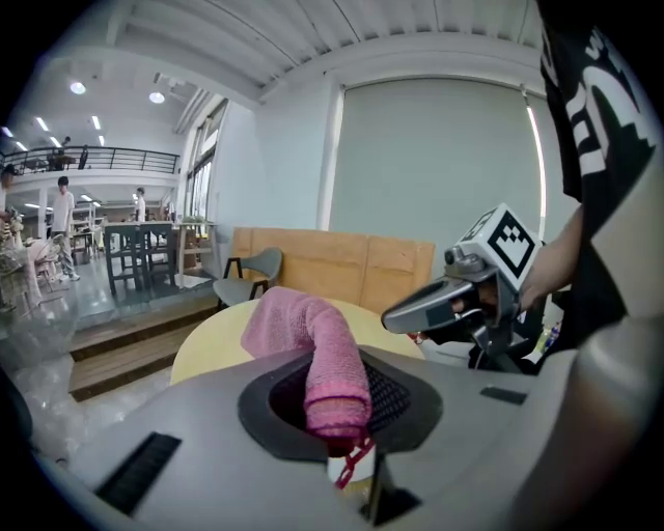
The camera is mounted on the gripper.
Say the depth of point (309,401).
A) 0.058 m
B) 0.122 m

A

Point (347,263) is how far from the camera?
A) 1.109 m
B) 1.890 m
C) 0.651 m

A

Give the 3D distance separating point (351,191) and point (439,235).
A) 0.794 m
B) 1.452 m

A

